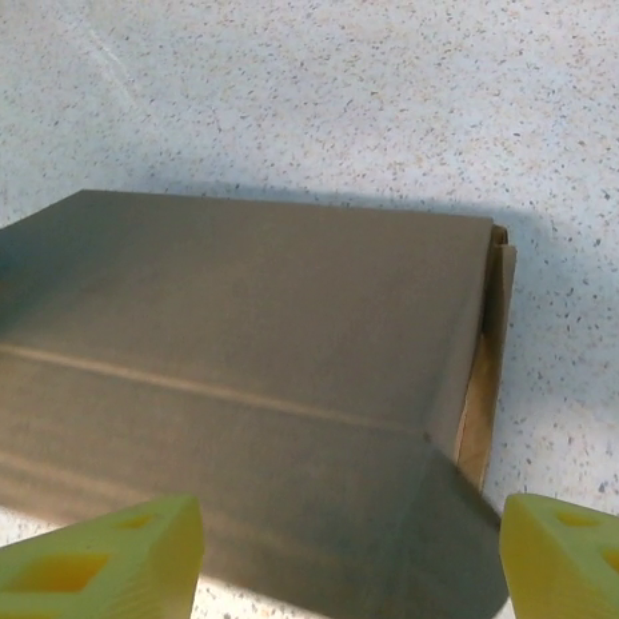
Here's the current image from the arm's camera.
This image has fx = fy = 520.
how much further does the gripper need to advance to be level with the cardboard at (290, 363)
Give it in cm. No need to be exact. roughly 7 cm
